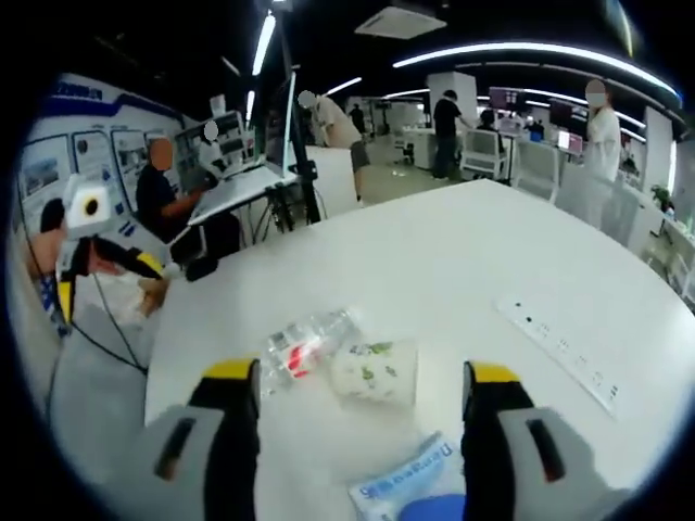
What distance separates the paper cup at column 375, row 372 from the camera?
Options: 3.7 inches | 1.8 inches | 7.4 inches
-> 7.4 inches
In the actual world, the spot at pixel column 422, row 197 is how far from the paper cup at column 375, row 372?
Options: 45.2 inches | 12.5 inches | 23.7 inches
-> 23.7 inches
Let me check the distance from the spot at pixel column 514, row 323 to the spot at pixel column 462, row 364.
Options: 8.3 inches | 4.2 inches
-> 4.2 inches
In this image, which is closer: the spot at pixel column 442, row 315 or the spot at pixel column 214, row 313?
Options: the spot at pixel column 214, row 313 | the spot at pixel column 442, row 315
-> the spot at pixel column 442, row 315
